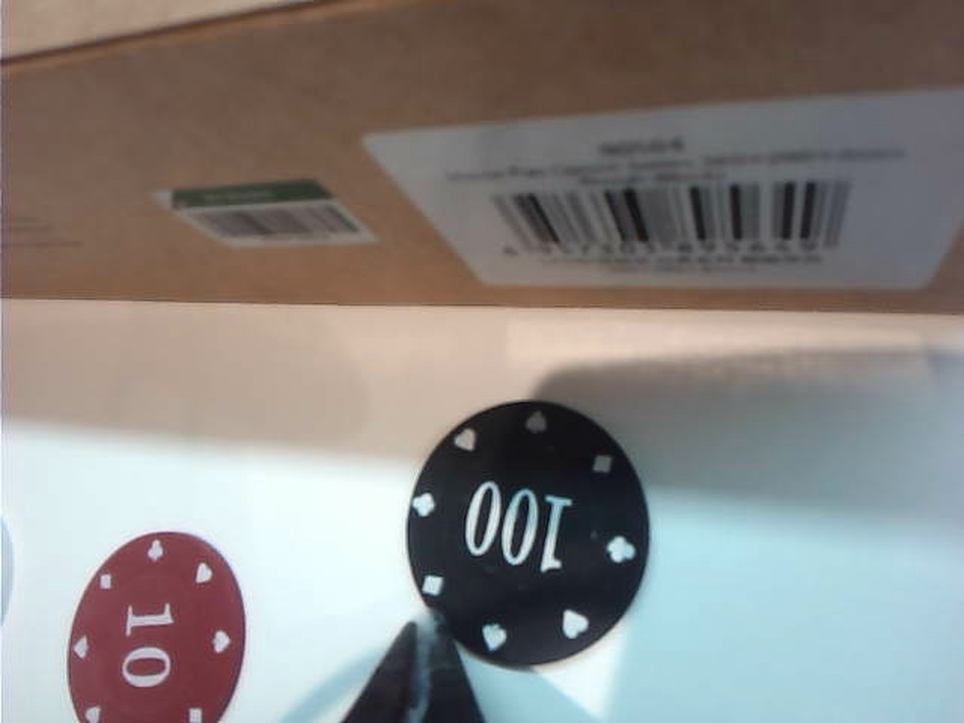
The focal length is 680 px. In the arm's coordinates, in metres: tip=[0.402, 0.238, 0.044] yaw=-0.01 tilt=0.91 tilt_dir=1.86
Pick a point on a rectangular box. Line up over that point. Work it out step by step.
Rectangular box: at (482, 151)
Spot straight below the gripper: (463, 621)
Offset right in the image ≈ 0.020 m
Offset up in the image ≈ 0.051 m
Image right, in the arm's axes = (cos(yaw), sin(yaw)) = (cos(-0.01), sin(-0.01)) = (1.000, -0.010)
Image up, in the arm's axes = (-sin(yaw), cos(yaw)) = (0.010, 1.000)
Move = offset right · image right + offset up · image up = 0.020 · (1.000, -0.010) + 0.051 · (0.010, 1.000) = (0.021, 0.051) m
New position = tip + move = (0.402, 0.238) + (0.021, 0.051) = (0.423, 0.289) m
Length of the move = √(0.021² + 0.051²) = 0.055 m
Lined up before moving (within 0.02 m)? 0.055 ≥ 0.02, so no
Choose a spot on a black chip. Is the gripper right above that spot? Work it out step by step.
Black chip: at (526, 529)
Spot straight below the gripper: (463, 621)
Offset right in the image ≈ 0.010 m
Offset up in the image ≈ 0.014 m
Image right, in the arm's axes = (cos(yaw), sin(yaw)) = (cos(-0.01), sin(-0.01)) = (1.000, -0.010)
Image up, in the arm's axes = (-sin(yaw), cos(yaw)) = (0.010, 1.000)
Move = offset right · image right + offset up · image up = 0.010 · (1.000, -0.010) + 0.014 · (0.010, 1.000) = (0.010, 0.014) m
New position = tip + move = (0.402, 0.238) + (0.010, 0.014) = (0.412, 0.252) m
Length of the move = √(0.010² + 0.014²) = 0.017 m
Lined up (within 0.02 m)? 0.017 < 0.02, so yes
